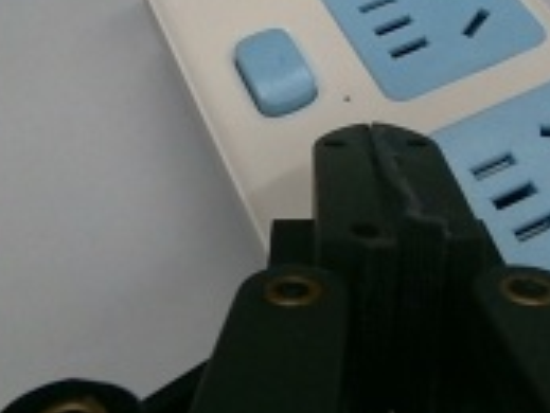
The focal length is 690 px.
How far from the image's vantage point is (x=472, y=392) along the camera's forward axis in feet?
0.247

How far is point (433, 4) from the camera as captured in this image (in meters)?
0.134

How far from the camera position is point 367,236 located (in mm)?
80

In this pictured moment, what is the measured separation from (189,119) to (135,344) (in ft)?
0.179

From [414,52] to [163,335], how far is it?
7.4 cm

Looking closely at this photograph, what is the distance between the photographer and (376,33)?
134 mm

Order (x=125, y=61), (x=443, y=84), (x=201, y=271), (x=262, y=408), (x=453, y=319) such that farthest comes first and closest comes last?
(x=125, y=61) → (x=201, y=271) → (x=443, y=84) → (x=453, y=319) → (x=262, y=408)

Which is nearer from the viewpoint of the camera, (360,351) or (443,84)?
(360,351)

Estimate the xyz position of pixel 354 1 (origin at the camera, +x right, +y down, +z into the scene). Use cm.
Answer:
(1.6, -4.1, 13.7)

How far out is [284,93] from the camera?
0.413 ft

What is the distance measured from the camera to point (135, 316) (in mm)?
143

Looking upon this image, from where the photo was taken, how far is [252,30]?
13.7cm

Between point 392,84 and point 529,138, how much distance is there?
2.6 centimetres

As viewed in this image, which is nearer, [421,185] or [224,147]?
[421,185]

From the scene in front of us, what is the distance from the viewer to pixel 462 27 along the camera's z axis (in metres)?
0.130

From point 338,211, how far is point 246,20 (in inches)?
2.69

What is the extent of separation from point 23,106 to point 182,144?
0.143 ft

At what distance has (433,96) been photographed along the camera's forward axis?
124 millimetres

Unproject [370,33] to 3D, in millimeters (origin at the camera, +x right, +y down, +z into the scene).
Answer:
(19, -34, 132)

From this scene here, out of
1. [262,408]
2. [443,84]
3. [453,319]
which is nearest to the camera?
[262,408]

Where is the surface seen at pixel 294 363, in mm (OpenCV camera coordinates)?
(2, 14, 62)
